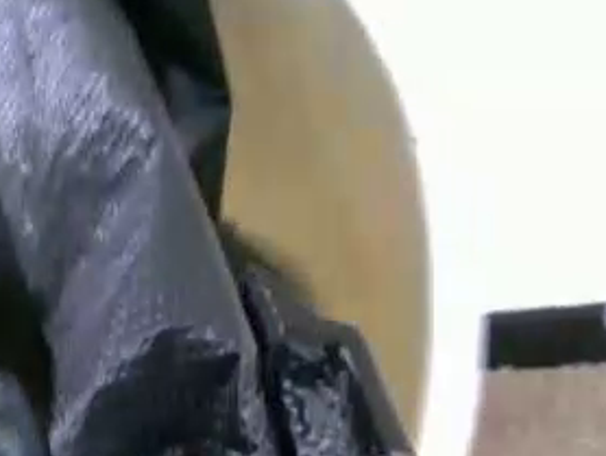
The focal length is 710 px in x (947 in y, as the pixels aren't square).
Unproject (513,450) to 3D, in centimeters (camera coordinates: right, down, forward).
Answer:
(18.3, 14.9, 66.1)

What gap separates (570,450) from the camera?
0.647m

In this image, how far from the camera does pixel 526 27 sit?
0.535m

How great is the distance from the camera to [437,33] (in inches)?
21.45

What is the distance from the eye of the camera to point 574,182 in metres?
0.598

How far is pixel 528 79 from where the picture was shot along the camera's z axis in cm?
55.7

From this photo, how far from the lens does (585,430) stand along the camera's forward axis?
655mm

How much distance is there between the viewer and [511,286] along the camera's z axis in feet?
2.173

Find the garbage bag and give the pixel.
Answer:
[64, 197]

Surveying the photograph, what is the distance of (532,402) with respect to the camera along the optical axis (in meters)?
0.682
